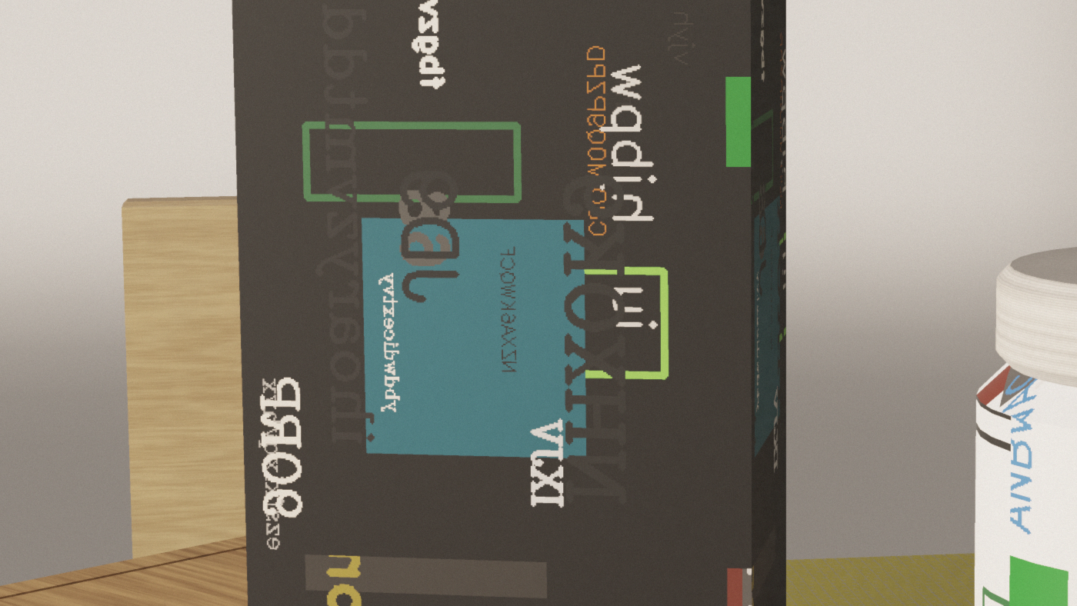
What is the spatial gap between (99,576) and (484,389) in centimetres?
18.3

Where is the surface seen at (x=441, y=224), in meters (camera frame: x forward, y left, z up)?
(0.578, 0.019, 0.015)

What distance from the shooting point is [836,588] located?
5.113 metres

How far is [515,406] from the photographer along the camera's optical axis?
580 mm

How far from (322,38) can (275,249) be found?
4.4cm

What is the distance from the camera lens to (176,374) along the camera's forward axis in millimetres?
2253

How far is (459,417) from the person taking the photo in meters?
0.583

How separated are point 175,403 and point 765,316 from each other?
169.7 cm

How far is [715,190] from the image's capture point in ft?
1.859

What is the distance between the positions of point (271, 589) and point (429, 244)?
3.12 inches

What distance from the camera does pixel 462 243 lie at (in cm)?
57.8

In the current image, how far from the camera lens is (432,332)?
58.1 cm

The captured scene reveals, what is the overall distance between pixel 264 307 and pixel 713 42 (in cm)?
10.6

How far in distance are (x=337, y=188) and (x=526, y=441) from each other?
63 millimetres

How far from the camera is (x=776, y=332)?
61.3 centimetres

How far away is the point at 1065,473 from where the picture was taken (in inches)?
16.44

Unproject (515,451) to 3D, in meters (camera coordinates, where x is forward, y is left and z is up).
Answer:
(0.581, 0.005, -0.030)

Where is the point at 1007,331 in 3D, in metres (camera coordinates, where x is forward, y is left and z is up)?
(0.433, -0.070, -0.004)
